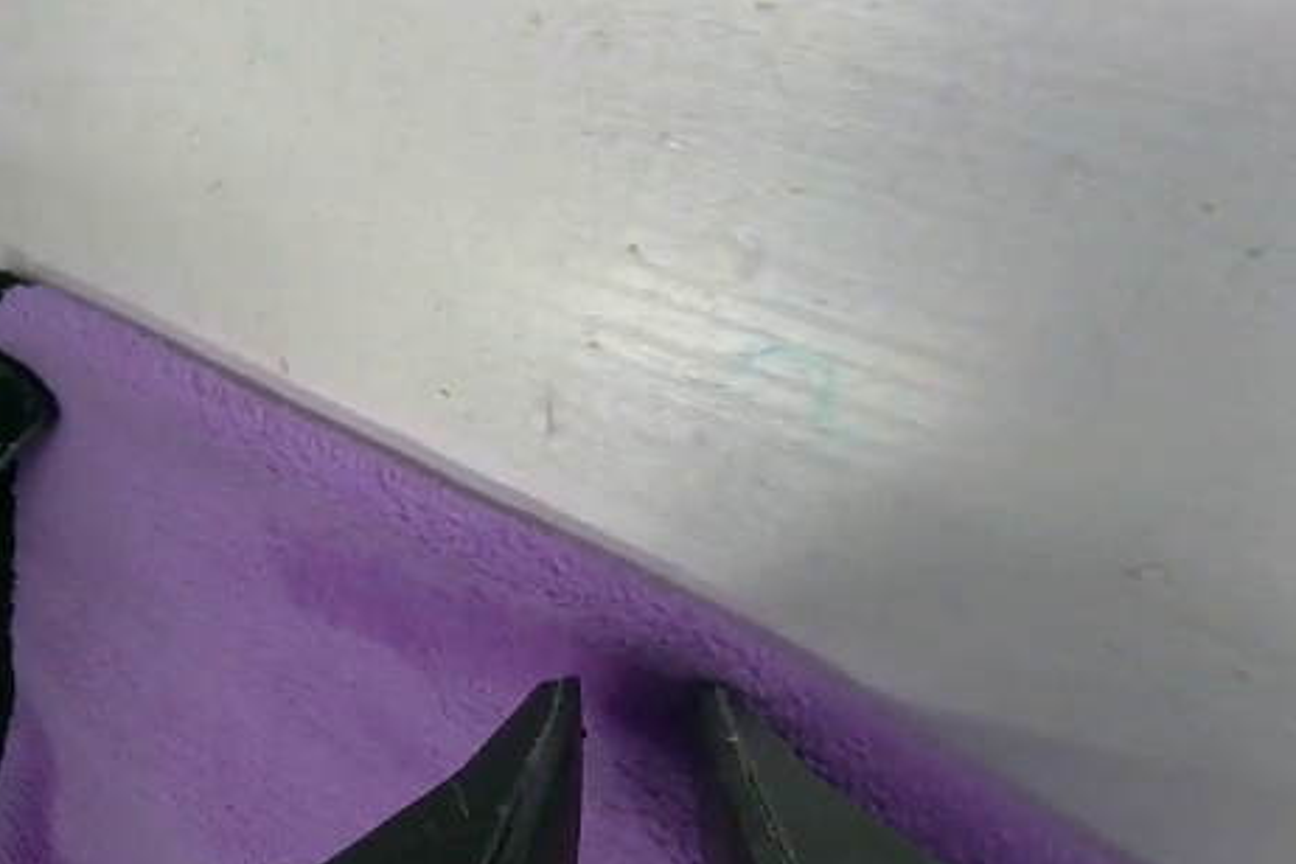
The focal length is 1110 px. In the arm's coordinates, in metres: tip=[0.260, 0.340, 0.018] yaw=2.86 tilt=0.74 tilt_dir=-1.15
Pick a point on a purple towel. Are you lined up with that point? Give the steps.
Purple towel: at (273, 629)
Spot straight below the gripper: (660, 692)
Error right in the picture: about -0.076 m
Error up in the picture: about -0.006 m (as if seen from straight overhead; perspective puts the point's pixel above the landing spot)
Picture right, in the arm's axes = (cos(yaw), sin(yaw)) = (cos(2.86), sin(2.86)) = (-0.961, 0.278)
Picture up, in the arm's axes = (-sin(yaw), cos(yaw)) = (-0.278, -0.961)
Move = error right * picture right + error up * picture up = -0.076 * (-0.961, 0.278) + (-0.006) * (-0.278, -0.961) = (0.075, -0.015) m
Target = tip + move = (0.260, 0.340) + (0.075, -0.015) = (0.335, 0.325) m
Distance to move = sqrt(0.075^2 + (-0.015)^2) = 0.076 m
Lined up (within 0.02 m)? 0.076 >= 0.02, so no
